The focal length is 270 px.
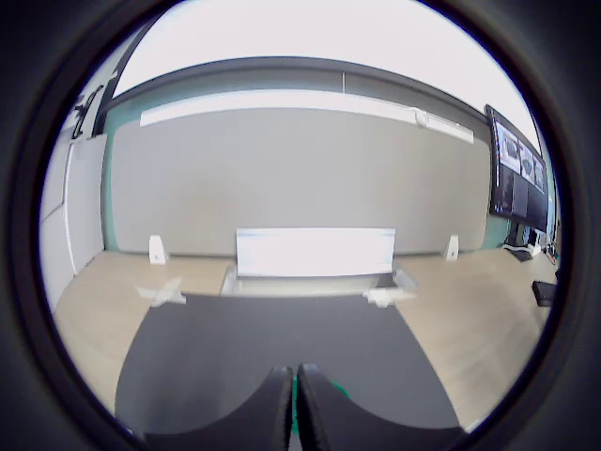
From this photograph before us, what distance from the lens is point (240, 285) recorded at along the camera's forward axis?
0.47 metres

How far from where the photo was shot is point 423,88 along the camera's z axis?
421 millimetres

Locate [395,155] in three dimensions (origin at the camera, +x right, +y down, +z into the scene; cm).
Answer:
(17.9, -15.0, 46.9)

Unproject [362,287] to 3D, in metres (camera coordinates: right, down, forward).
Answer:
(0.112, 0.101, 0.485)

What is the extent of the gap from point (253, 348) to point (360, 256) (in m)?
0.30

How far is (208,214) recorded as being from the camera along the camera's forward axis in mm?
478

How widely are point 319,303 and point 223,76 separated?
1.509ft

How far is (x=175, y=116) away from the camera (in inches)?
15.99

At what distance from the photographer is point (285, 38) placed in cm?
36.0

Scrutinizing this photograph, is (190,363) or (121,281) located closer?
(190,363)

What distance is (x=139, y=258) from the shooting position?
48.8 centimetres

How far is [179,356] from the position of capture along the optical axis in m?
0.25

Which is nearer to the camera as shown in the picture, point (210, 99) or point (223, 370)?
point (223, 370)

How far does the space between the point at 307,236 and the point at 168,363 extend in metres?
0.35

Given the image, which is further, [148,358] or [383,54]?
[383,54]

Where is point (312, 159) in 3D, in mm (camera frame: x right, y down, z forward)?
(16, -131, 461)

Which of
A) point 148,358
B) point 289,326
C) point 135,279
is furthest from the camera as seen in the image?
point 135,279

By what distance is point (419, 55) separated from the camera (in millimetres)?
378

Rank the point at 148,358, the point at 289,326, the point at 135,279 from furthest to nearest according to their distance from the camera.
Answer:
the point at 135,279
the point at 289,326
the point at 148,358

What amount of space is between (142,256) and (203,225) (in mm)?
194

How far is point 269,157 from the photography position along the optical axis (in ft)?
1.49

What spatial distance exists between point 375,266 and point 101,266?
2.087 ft

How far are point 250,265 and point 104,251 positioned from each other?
1.469 feet
